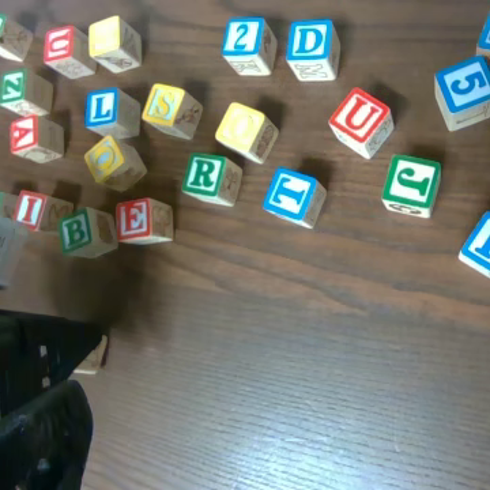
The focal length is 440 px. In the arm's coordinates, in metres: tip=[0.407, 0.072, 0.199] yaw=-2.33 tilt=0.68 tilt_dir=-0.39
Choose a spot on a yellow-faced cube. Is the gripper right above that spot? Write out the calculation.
Yellow-faced cube: pixel (245, 135)
Spot straight below the gripper: (388, 357)
Error right in the picture ~ -0.090 m
Error up in the picture ~ 0.152 m
Picture right, in the arm's axes = (cos(yaw), sin(yaw)) = (cos(-2.33), sin(-2.33)) = (-0.688, -0.725)
Picture up, in the arm's axes = (-sin(yaw), cos(yaw)) = (0.725, -0.688)
Move = error right * picture right + error up * picture up = -0.090 * (-0.688, -0.725) + 0.152 * (0.725, -0.688) = (0.172, -0.039) m
New position = tip + move = (0.407, 0.072) + (0.172, -0.039) = (0.579, 0.033) m
Distance to move = sqrt(0.172**2 + (-0.039)**2) = 0.176 m
Lined up (within 0.02 m)? 0.176 >= 0.02, so no
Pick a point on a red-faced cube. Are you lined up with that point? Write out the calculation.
Red-faced cube: pixel (361, 121)
Spot straight below the gripper: (388, 357)
Error right in the picture ~ -0.008 m
Error up in the picture ~ 0.149 m
Picture right, in the arm's axes = (cos(yaw), sin(yaw)) = (cos(-2.33), sin(-2.33)) = (-0.688, -0.725)
Picture up, in the arm's axes = (-sin(yaw), cos(yaw)) = (0.725, -0.688)
Move = error right * picture right + error up * picture up = -0.008 * (-0.688, -0.725) + 0.149 * (0.725, -0.688) = (0.114, -0.097) m
New position = tip + move = (0.407, 0.072) + (0.114, -0.097) = (0.521, -0.025) m
Distance to move = sqrt(0.114**2 + (-0.097)**2) = 0.150 m
Lined up (within 0.02 m)? 0.150 >= 0.02, so no
